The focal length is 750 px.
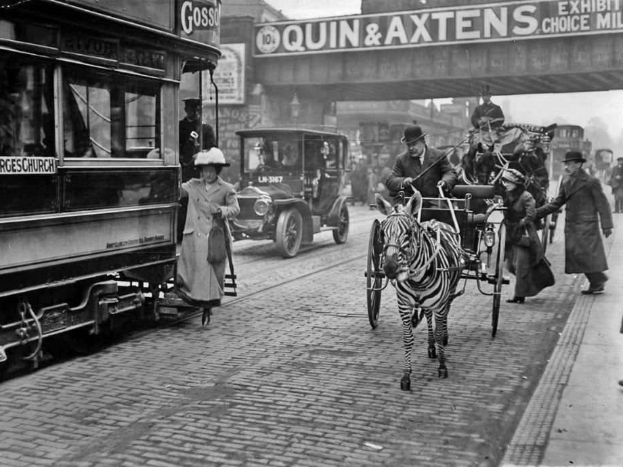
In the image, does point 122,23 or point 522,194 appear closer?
point 122,23

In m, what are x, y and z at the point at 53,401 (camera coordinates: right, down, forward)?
(-1.94, 1.26, 5.61)

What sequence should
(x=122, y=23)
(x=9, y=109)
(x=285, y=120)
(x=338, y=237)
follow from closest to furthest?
1. (x=9, y=109)
2. (x=122, y=23)
3. (x=338, y=237)
4. (x=285, y=120)

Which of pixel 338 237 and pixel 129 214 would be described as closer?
pixel 129 214

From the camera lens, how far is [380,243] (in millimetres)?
7179

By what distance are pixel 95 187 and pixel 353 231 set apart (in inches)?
534

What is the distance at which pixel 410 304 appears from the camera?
237 inches

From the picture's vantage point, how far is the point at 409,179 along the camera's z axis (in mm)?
7419

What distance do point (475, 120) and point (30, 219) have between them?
10.7 m

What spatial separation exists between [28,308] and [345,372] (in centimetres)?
273

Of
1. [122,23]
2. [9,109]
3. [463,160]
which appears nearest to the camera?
[9,109]

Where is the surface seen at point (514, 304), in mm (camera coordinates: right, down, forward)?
(2636, 929, 9733)

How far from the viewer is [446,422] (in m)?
5.22

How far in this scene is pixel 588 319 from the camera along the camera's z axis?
856 cm

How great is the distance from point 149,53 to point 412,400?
4354 mm

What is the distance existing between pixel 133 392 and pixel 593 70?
21995 mm

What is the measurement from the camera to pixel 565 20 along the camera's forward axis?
23.7 metres

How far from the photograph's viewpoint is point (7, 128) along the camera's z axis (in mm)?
5874

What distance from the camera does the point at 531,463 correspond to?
4425 millimetres

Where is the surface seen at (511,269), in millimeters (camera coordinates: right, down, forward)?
(2680, 476, 10030)

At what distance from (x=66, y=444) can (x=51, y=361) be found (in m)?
2.22

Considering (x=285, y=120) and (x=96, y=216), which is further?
(x=285, y=120)

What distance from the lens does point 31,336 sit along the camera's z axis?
6198 mm
